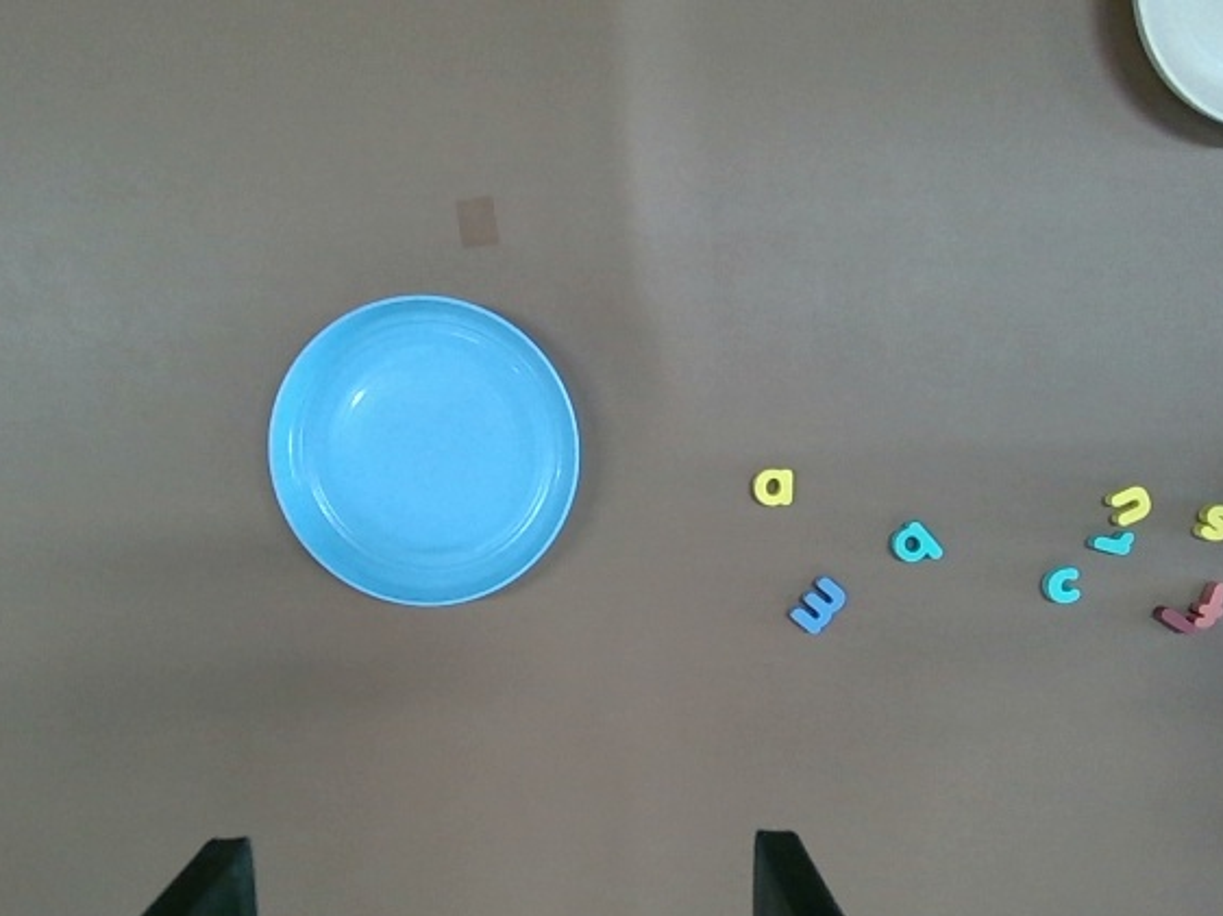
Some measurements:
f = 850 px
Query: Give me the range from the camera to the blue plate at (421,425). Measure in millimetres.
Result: About 553 mm.
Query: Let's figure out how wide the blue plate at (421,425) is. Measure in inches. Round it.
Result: About 8 in.
